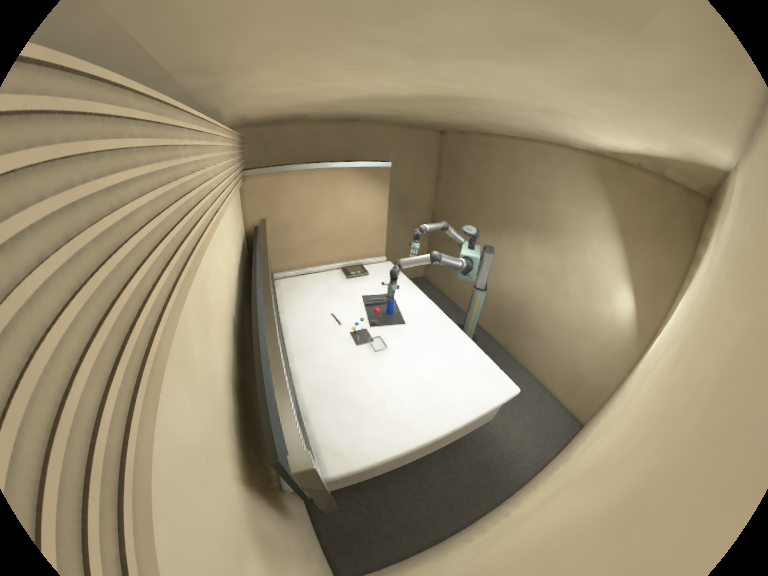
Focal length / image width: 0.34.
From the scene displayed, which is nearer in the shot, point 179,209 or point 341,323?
point 179,209

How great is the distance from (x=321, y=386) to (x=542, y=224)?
2393mm

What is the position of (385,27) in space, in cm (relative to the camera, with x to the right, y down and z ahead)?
(0.3, -57.6, 37.2)

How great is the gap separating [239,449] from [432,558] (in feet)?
3.004

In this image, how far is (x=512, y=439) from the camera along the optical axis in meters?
1.883

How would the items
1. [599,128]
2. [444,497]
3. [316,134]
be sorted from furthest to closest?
1. [316,134]
2. [444,497]
3. [599,128]

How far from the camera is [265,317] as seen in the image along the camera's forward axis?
3.443 feet

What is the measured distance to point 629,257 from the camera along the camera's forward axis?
4.628ft

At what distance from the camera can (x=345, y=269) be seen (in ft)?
9.191

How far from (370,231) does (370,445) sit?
222.9cm

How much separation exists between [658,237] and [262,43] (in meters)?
2.465

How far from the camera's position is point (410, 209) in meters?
3.664

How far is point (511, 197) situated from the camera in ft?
8.050

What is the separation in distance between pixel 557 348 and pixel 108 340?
117.18 inches

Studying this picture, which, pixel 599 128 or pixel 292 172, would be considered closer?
pixel 599 128

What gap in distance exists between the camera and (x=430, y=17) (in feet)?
1.015

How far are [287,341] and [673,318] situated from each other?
8.242 feet

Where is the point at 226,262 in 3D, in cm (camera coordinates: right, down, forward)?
(-83.9, -13.6, 121.3)

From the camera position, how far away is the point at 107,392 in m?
0.148

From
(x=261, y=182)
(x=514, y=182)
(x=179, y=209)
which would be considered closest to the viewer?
(x=179, y=209)

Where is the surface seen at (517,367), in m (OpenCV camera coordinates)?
(1.545, 0.920, 2.657)

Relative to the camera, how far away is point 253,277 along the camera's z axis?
1452mm

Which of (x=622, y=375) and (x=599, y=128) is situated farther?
(x=622, y=375)
